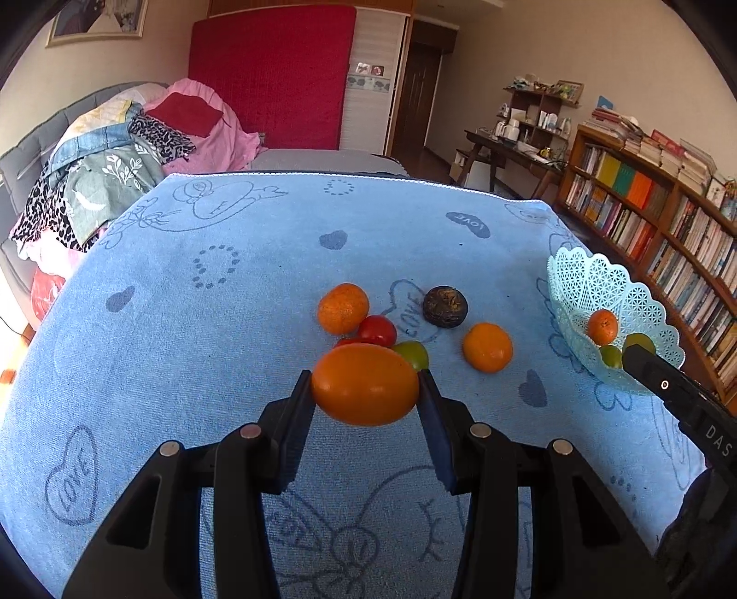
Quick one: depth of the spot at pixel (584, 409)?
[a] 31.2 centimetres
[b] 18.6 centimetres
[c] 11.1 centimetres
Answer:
[b] 18.6 centimetres
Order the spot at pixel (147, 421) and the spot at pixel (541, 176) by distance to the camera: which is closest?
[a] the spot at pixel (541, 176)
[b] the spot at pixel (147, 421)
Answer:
[b] the spot at pixel (147, 421)
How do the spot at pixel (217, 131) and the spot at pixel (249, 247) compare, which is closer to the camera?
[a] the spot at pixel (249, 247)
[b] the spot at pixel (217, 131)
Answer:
[a] the spot at pixel (249, 247)
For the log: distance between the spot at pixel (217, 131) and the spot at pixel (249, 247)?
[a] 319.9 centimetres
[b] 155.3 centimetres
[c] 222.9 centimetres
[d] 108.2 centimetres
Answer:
[b] 155.3 centimetres
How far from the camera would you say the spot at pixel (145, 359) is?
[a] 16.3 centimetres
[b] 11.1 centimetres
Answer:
[a] 16.3 centimetres
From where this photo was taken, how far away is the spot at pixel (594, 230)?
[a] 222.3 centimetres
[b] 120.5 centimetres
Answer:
[b] 120.5 centimetres
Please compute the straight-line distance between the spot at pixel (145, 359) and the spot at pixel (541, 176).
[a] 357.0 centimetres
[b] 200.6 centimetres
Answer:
[b] 200.6 centimetres
